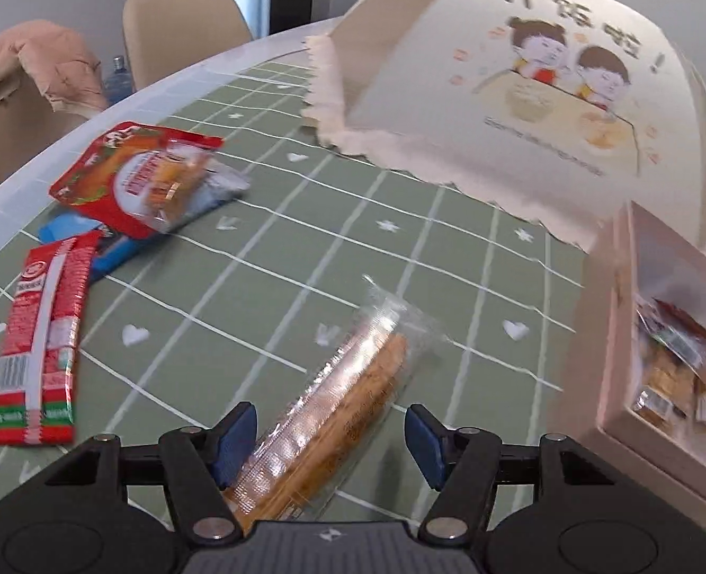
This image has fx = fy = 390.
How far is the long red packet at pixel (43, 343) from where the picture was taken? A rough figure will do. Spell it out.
One hundred sixty-three millimetres
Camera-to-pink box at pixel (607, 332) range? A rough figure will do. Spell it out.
One hundred seventy-five millimetres
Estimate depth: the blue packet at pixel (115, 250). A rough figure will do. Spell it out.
Two hundred fifteen millimetres
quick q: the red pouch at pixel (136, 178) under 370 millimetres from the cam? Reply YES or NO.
YES
